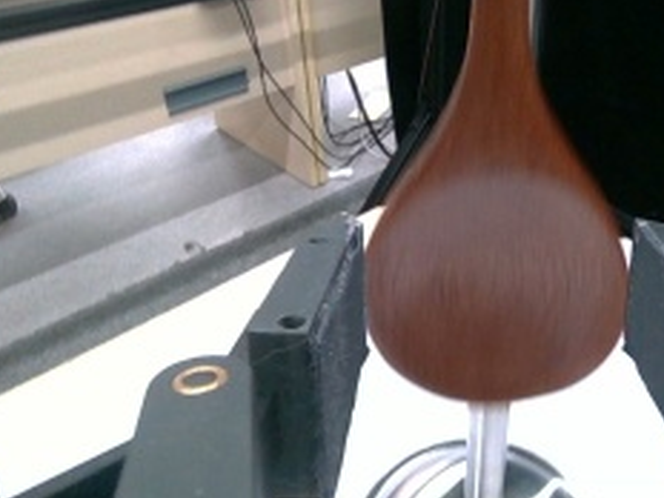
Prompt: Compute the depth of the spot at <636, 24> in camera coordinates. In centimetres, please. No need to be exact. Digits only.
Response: 118

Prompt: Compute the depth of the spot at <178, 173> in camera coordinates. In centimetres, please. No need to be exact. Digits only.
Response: 193

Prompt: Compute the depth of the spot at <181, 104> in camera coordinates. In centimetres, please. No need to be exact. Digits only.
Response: 149

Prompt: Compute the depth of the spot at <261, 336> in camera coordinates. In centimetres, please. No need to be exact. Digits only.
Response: 7

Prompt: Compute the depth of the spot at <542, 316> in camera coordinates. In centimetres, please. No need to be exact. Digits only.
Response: 15

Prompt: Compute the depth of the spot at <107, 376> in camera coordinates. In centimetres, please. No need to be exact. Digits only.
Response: 48

